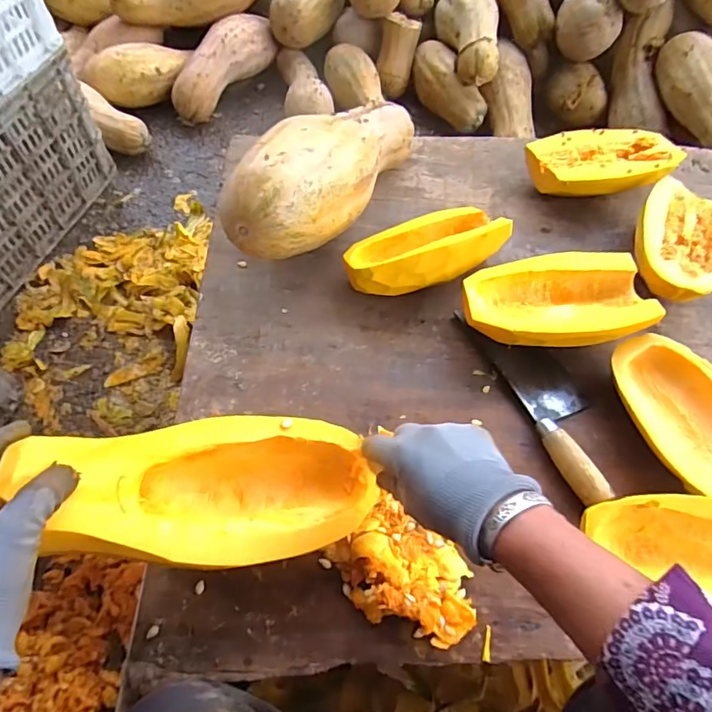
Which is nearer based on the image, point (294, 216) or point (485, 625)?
point (485, 625)

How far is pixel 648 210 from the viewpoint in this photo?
0.633 meters

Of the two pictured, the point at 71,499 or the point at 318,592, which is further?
the point at 318,592

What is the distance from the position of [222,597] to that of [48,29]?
100.9 cm

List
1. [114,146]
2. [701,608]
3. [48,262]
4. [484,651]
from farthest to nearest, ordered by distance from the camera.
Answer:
1. [114,146]
2. [48,262]
3. [484,651]
4. [701,608]

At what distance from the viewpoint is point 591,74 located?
1186mm

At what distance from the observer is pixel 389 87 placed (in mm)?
1295

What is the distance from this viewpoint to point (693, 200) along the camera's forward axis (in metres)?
0.653

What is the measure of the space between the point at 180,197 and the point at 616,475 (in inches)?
40.17

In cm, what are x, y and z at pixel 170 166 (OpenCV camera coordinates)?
(-44.3, -45.4, 117.9)

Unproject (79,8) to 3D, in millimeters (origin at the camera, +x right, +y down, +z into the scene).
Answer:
(-726, -910, 1290)

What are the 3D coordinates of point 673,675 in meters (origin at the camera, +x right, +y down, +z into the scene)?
(0.157, 0.159, 0.244)

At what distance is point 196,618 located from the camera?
17.26 inches

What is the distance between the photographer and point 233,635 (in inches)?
17.10

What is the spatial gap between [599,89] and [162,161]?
106.7 cm

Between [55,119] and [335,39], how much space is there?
0.765m

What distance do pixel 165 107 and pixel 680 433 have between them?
4.408ft

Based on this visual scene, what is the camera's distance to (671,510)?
0.452 meters

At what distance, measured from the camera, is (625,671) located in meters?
0.256

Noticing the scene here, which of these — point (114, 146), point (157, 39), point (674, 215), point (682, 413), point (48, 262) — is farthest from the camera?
point (157, 39)

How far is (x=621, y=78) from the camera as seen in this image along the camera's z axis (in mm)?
1178

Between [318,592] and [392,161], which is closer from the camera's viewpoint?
[318,592]

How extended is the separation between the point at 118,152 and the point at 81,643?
40.21 inches
